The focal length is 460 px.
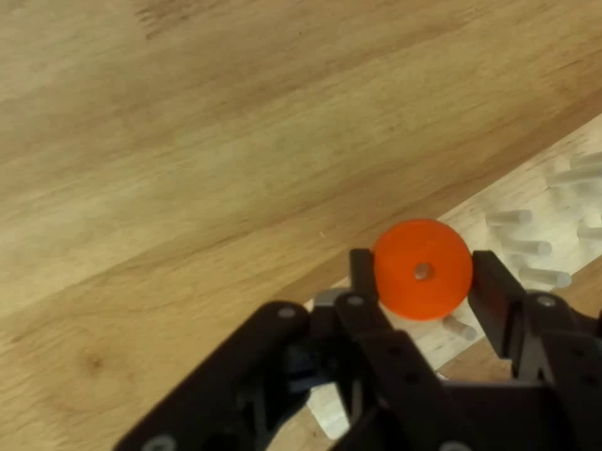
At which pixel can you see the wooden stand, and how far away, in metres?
(562,207), 0.194 metres

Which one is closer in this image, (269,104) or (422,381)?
(422,381)

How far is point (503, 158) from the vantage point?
20.5 centimetres

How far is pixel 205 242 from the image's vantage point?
195 mm

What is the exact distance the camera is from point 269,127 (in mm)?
198

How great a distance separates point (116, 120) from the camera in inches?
7.62

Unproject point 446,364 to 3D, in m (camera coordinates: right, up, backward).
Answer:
(0.065, -0.062, -0.201)

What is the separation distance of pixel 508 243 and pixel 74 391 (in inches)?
7.36

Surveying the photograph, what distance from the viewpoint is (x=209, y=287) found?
0.20 m

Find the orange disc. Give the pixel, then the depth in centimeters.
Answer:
(399,294), 16.1 centimeters

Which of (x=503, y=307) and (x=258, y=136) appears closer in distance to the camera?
(x=503, y=307)

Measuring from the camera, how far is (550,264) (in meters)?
0.20

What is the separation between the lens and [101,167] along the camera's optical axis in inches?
7.59

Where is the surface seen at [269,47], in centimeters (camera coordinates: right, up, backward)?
(-1.3, 7.6, -19.9)

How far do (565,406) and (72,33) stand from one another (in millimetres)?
210

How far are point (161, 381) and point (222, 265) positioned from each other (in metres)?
0.05

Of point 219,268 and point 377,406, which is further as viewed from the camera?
point 219,268

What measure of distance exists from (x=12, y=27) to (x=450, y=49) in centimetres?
18.1

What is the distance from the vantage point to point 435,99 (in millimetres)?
203
